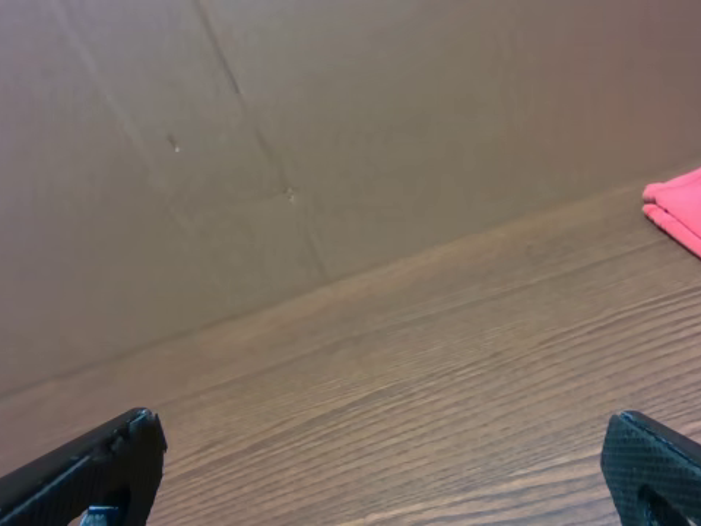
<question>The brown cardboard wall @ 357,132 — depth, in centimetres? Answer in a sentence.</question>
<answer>The brown cardboard wall @ 357,132 sits 57.3 centimetres from the camera.</answer>
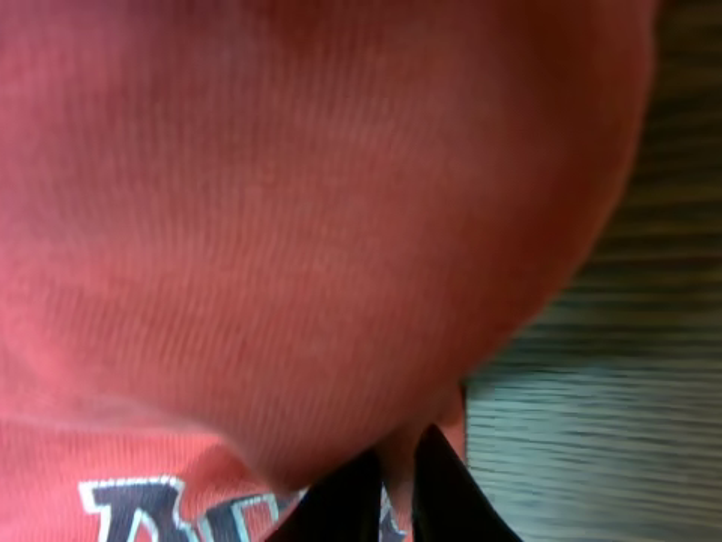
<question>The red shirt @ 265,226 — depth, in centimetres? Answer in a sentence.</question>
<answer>The red shirt @ 265,226 sits 7.6 centimetres from the camera.</answer>
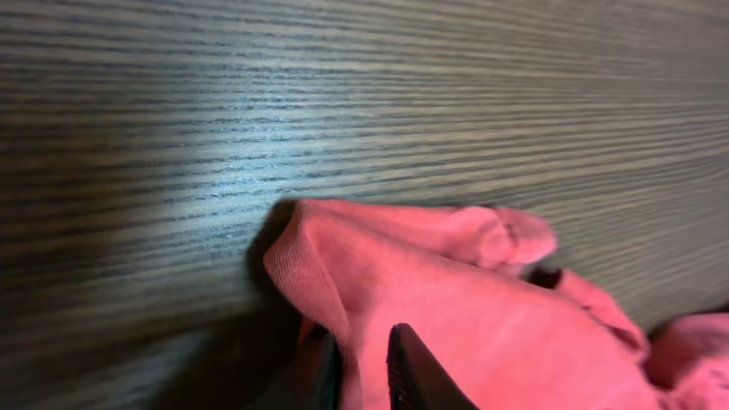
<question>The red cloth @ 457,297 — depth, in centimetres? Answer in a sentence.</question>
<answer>The red cloth @ 457,297 sits 12.0 centimetres from the camera.</answer>
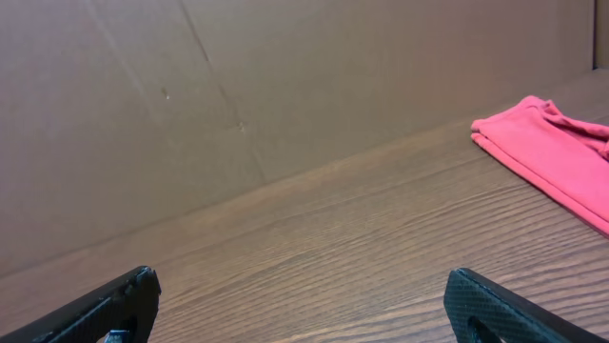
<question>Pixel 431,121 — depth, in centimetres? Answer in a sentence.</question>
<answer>Pixel 431,121 sits 61.0 centimetres from the camera.</answer>
